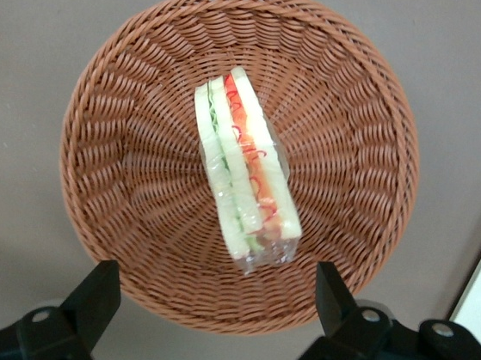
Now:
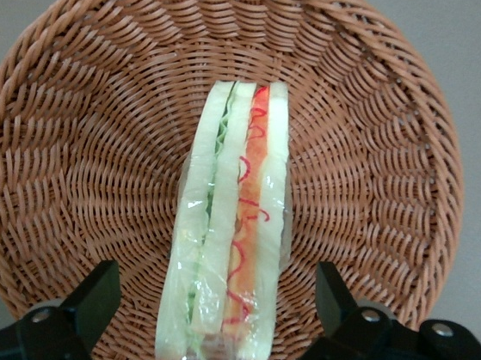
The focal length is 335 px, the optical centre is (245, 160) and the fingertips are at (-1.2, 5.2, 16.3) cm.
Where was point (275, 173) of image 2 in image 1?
[257, 124]
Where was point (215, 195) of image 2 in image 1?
[226, 156]
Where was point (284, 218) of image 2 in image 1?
[275, 149]
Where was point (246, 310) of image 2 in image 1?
[274, 210]
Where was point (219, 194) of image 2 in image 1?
[229, 155]
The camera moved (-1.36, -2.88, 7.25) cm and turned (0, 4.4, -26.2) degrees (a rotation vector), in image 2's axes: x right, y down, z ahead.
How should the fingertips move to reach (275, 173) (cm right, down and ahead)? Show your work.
Same point in image 1: (257, 124)
Lens distortion: small
With the camera's turn undone = (257, 124) rotated by (0, -4.4, 26.2) degrees = (247, 127)
Shift in y = 127 − 173 = -46 px
Pixels from centre = 127 − 160 = -33 px
Depth = (focal length × move down − pixels from centre × move ahead) ÷ shift = (335 × (-2.88) − (-33) × 7.25) ÷ (-46) = (-964.8 − (-239.25)) ÷ (-46) = -725.55 ÷ (-46) = 15.8 cm
Right of the camera = (x − centre x) × depth ÷ focal length = (275 − 245) × 15.8 ÷ 335 = 1.4 cm
Down from the camera = (y − centre y) × depth ÷ focal length = (173 − 160) × 15.8 ÷ 335 = 0.6 cm
From the fingertips = (right, down, depth) − fingertips = (1.4, 0.6, 15.8) − (-1.2, 5.2, 16.3) = (2.6, -4.6, -0.5) cm
Between the fingers? no
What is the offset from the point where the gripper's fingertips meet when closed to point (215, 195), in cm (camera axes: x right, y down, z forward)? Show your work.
Same point in image 1: (226, 156)
Lens distortion: small
With the camera's turn undone = (226, 156) rotated by (0, -4.4, 26.2) degrees = (205, 142)
Shift in y = 142 − 195 = -53 px
Pixels from centre = 142 − 160 = -18 px
Depth = (focal length × move down − pixels from centre × move ahead) ÷ shift = (335 × (-2.88) − (-18) × 7.25) ÷ (-53) = (-964.8 − (-130.5)) ÷ (-53) = -834.3 ÷ (-53) = 15.7 cm
Right of the camera = (x − centre x) × depth ÷ focal length = (215 − 245) × 15.7 ÷ 335 = -1.4 cm
Down from the camera = (y − centre y) × depth ÷ focal length = (195 − 160) × 15.7 ÷ 335 = 1.6 cm
From the fingertips = (right, down, depth) − fingertips = (-1.4, 1.6, 15.7) − (-1.2, 5.2, 16.3) = (-0.2, -3.6, -0.6) cm
Between the fingers? no
